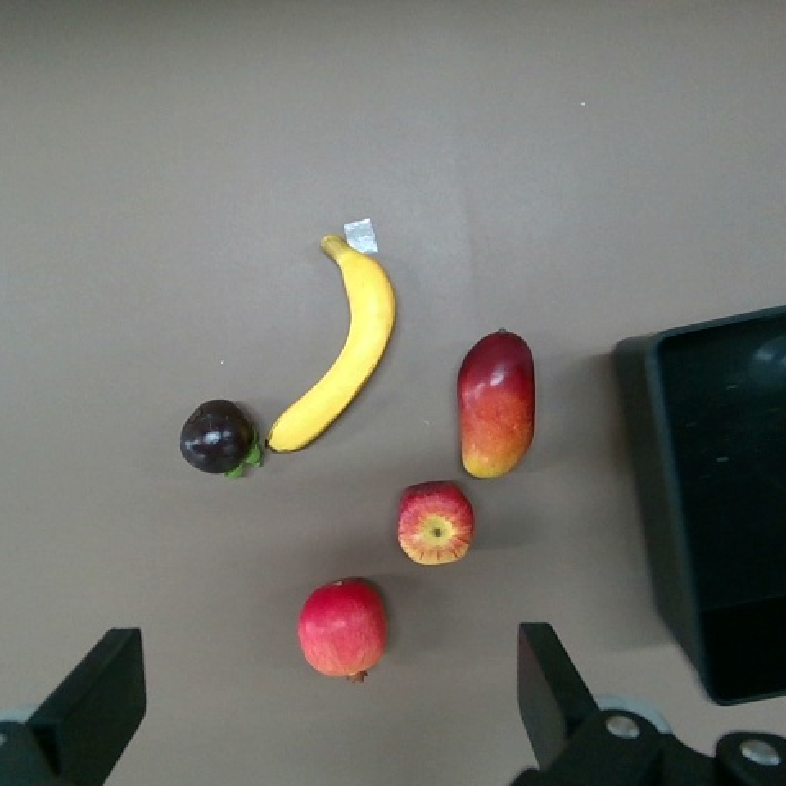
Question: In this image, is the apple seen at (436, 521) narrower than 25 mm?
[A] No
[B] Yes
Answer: [A] No

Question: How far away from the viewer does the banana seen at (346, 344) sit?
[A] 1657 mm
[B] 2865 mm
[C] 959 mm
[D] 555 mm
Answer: [D] 555 mm

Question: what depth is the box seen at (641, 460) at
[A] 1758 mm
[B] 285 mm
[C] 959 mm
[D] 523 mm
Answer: [D] 523 mm

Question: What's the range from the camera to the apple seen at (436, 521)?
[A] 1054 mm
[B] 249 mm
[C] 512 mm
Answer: [C] 512 mm

